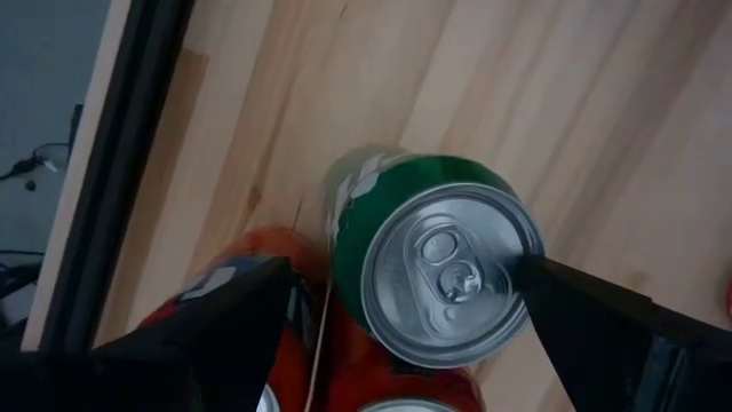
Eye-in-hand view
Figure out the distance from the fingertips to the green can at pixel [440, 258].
Close to 0.016m.
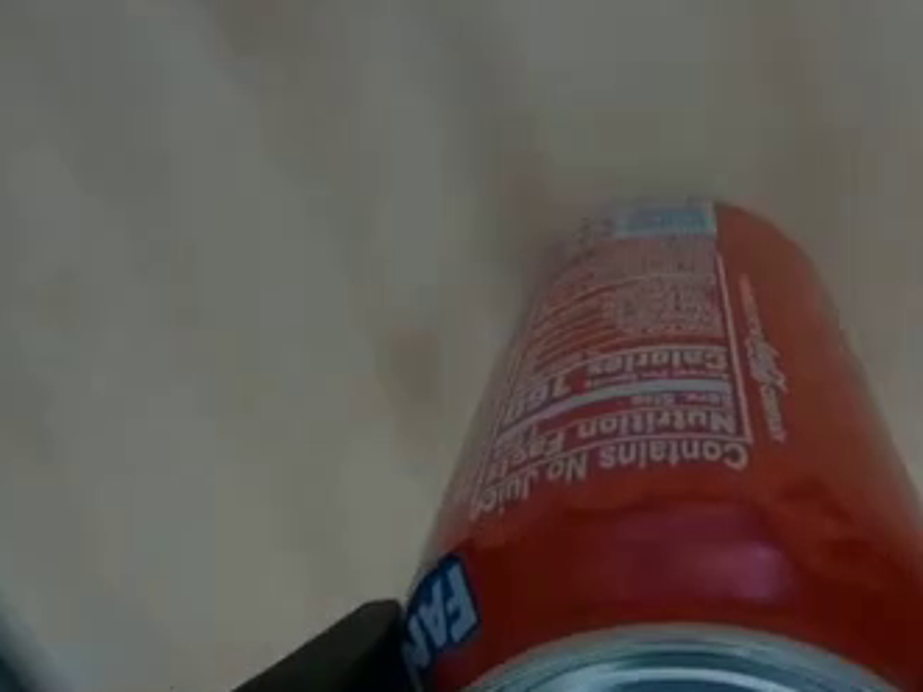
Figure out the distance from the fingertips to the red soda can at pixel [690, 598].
Close to 0.038m.
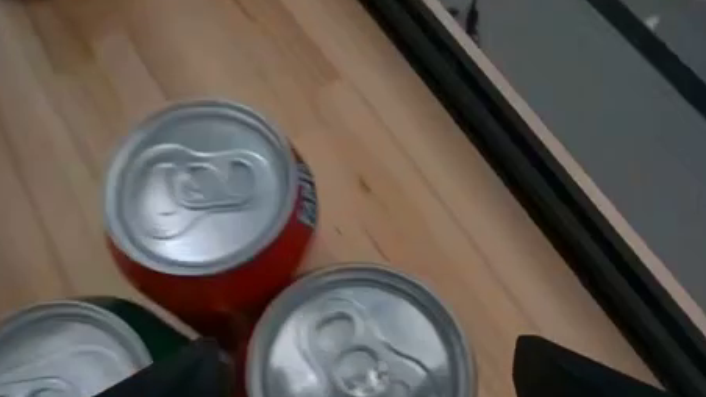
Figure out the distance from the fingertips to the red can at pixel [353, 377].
Close to 0.017m.
